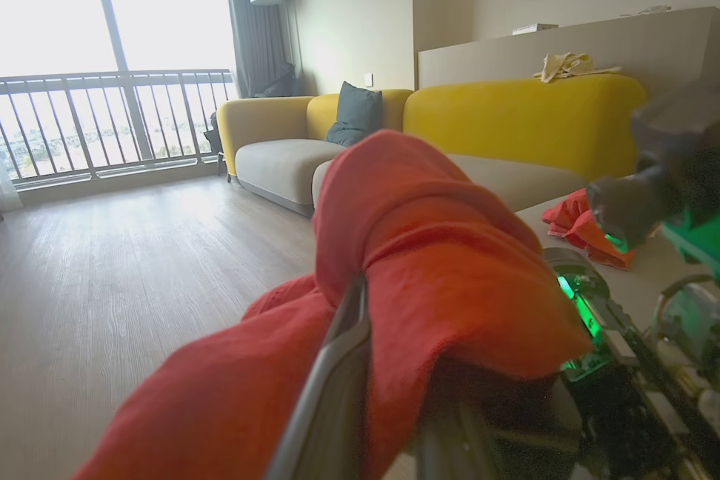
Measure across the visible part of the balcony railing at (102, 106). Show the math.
Real span ≈ 74.6 cm
Edge pixels: (100, 72), (106, 171)
Span in the image = √((106 - 100)² + (171 - 72)²) = 99 px
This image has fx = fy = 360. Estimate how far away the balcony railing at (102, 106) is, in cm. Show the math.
Distance = focal length × real span / span in the image = 360 × 74.6 / 99 = 271.3 cm
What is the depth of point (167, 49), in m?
2.893
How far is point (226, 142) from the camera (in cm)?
253.1
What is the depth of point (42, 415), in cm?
76.8
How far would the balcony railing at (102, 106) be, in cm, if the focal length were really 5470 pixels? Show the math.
Distance = focal length × real span / span in the image = 5470 × 74.6 / 99 = 4121.8 cm
